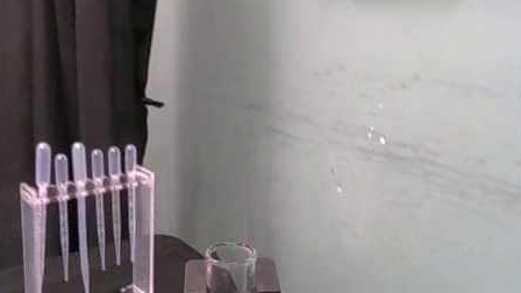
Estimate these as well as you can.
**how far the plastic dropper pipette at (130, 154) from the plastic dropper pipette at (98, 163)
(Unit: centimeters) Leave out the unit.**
4.8

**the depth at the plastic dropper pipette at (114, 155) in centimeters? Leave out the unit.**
58.1

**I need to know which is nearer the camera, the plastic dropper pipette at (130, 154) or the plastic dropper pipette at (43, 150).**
plastic dropper pipette at (43, 150)

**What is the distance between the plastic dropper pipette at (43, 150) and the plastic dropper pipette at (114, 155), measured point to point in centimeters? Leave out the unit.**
9.8

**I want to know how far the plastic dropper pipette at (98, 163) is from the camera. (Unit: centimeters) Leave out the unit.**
56.9

